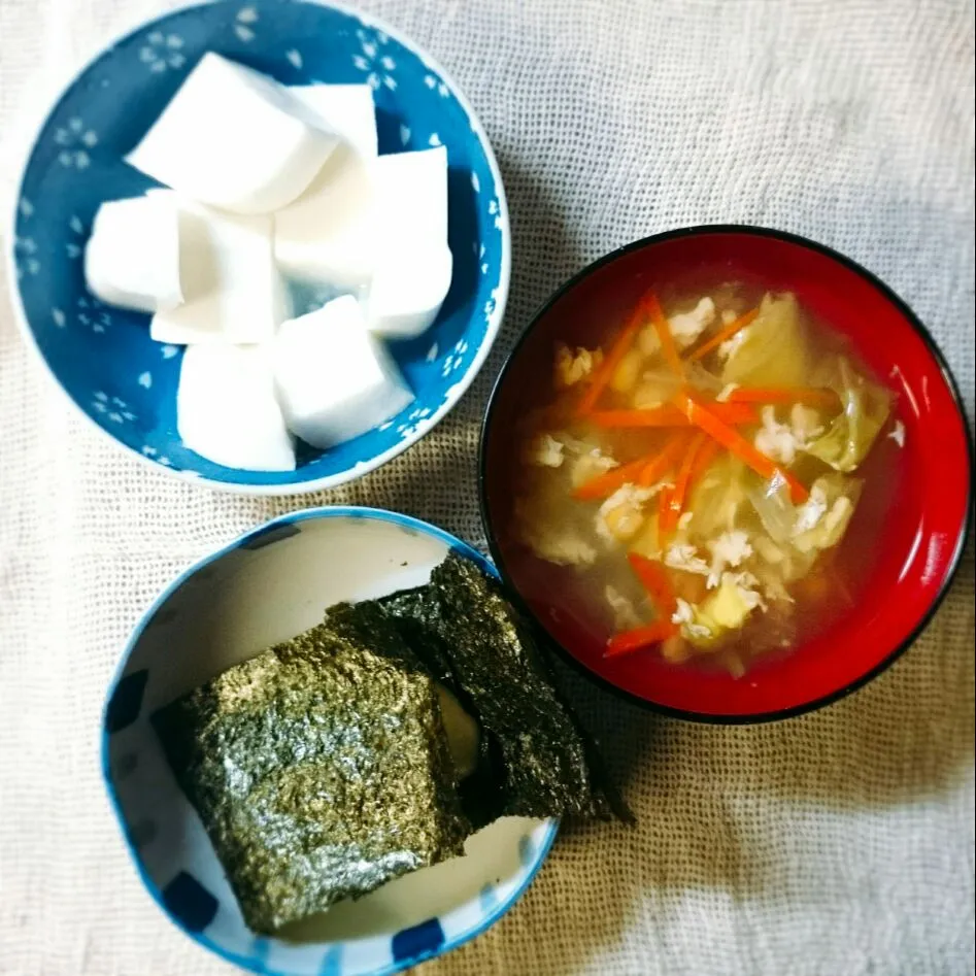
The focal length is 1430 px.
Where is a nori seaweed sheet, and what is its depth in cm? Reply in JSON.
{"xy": [316, 774], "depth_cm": 33.8}
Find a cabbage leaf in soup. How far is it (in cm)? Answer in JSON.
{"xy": [852, 418], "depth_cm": 34.1}
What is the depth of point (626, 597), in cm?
34.4
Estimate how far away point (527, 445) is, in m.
0.340
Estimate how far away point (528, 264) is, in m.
0.367
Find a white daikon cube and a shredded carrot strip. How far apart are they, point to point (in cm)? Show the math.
White daikon cube: pixel (235, 139), depth ≈ 32.8 cm
Shredded carrot strip: pixel (674, 416), depth ≈ 34.2 cm
Difference in the image plane ≈ 12.0 cm
Depth difference = 34.2 − 32.8 = 1.4 cm
Straight-line distance = √(difference in the image plane² + depth difference²) = √(12.0² + 1.4²) = 12.1 cm
